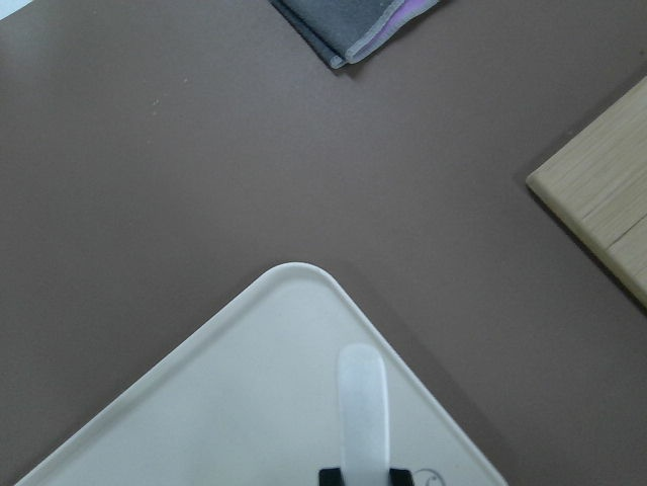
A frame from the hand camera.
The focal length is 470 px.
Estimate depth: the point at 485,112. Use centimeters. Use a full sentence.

The point at 485,112 lies at roughly 32.2 centimeters from the camera.

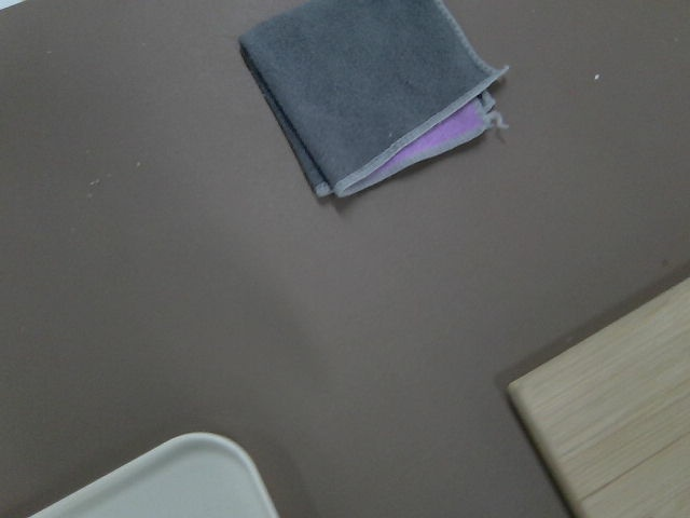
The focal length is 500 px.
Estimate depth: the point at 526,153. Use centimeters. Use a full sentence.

The point at 526,153 lies at roughly 31.0 centimeters from the camera.

